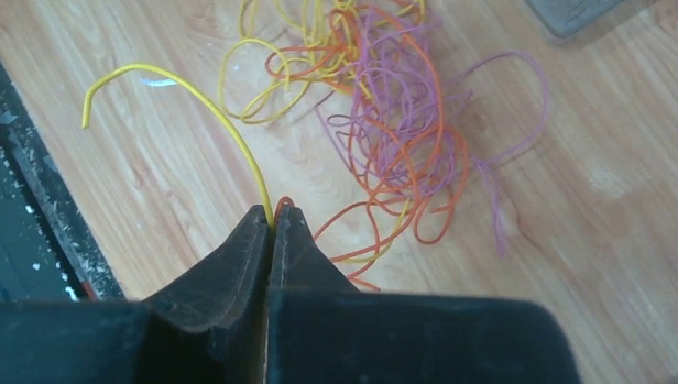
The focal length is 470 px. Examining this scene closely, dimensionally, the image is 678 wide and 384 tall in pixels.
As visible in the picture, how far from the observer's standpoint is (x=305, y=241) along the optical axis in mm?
112

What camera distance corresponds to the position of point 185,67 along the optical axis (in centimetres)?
29.7

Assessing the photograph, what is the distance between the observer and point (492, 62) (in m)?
0.26

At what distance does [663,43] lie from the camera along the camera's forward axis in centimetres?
23.7

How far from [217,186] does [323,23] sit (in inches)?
4.77

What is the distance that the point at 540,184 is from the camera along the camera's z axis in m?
0.26

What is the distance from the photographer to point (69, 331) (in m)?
0.03

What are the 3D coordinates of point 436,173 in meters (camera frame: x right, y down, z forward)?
(0.053, -0.011, 0.268)

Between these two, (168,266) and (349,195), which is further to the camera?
(168,266)

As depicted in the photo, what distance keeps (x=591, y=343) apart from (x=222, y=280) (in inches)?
9.30

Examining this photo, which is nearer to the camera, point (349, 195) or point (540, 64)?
point (540, 64)

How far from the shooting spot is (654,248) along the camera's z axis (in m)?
0.25

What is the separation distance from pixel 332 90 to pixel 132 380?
0.25m

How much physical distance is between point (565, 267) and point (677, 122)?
0.09 m

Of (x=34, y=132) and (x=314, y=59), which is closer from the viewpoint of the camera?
(x=314, y=59)

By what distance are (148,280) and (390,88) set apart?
0.682ft

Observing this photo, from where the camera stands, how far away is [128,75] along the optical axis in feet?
1.01

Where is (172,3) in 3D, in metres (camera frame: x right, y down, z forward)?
(-0.110, -0.124, 0.294)

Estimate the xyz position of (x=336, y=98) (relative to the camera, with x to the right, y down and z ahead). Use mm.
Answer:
(-2, -55, 276)

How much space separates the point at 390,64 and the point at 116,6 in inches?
7.65

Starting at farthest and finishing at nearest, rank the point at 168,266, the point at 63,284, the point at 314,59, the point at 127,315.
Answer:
the point at 63,284 > the point at 168,266 > the point at 314,59 > the point at 127,315

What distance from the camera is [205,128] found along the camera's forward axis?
298 mm

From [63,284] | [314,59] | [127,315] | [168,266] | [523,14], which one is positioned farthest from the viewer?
[63,284]
